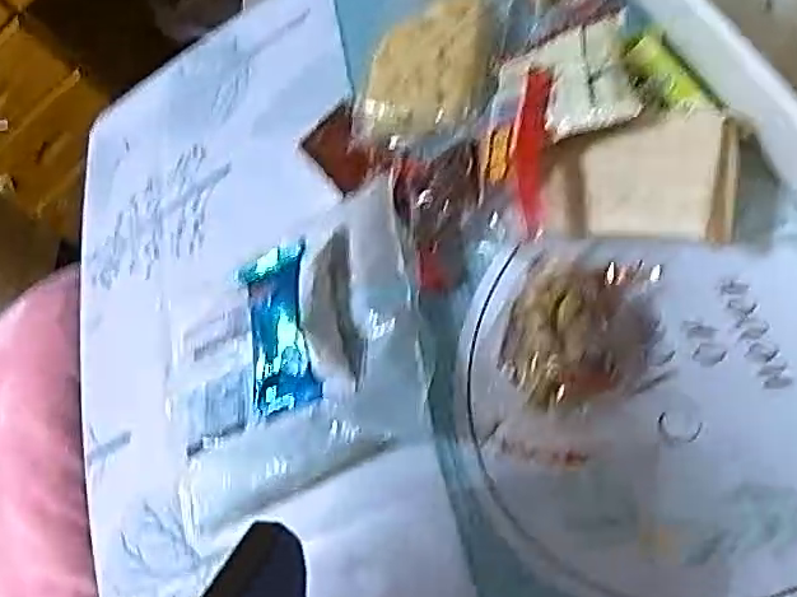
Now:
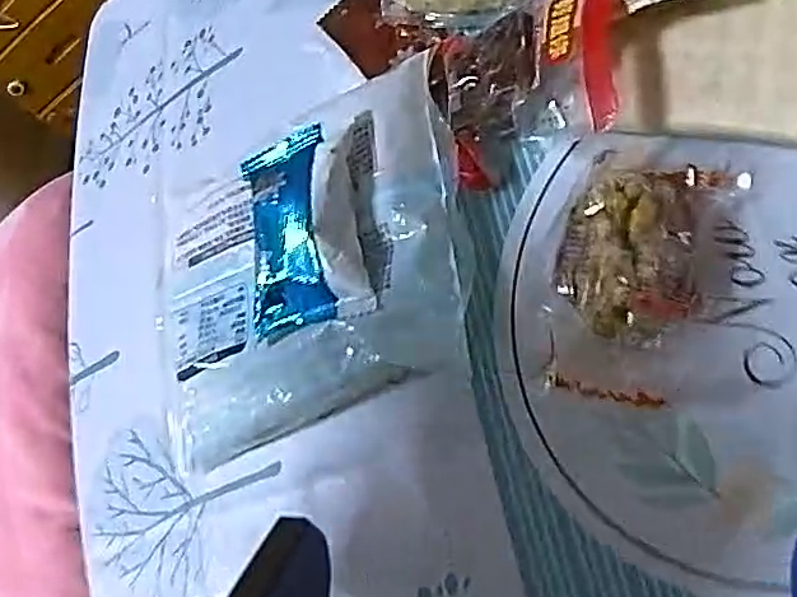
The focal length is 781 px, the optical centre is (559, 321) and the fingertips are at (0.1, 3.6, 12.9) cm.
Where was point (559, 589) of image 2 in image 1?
out of view
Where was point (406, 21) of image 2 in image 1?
[374, 144]
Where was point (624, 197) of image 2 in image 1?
[553, 294]
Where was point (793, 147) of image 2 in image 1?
[694, 244]
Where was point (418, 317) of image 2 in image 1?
[389, 398]
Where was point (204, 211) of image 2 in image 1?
[206, 312]
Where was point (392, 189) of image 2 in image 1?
[366, 292]
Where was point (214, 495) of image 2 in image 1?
[220, 555]
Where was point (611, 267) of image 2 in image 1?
[543, 352]
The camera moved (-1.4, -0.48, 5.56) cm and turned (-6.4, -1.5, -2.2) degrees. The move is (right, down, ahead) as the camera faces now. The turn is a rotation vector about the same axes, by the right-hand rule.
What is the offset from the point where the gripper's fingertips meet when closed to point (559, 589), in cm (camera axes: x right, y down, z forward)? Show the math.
Same point in image 1: out of view, so can't triangulate
Depth ~ 24.5 cm
Right of the camera ~ 0.0 cm
Down from the camera ~ 8.8 cm
From the fingertips = (right, down, depth) - fingertips = (0.0, 8.8, 24.5) - (0.1, 3.6, 12.9) = (-0.1, 5.2, 11.6) cm
Between the fingers? no
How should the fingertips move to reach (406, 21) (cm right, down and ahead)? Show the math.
Same point in image 1: (374, 144)
Lens distortion: too large to triangulate
Depth ~ 31.5 cm
Right of the camera ~ -6.6 cm
Down from the camera ~ -13.0 cm
From the fingertips = (right, down, depth) - fingertips = (-6.6, -13.0, 31.5) - (0.1, 3.6, 12.9) = (-6.7, -16.6, 18.6) cm
Between the fingers? no
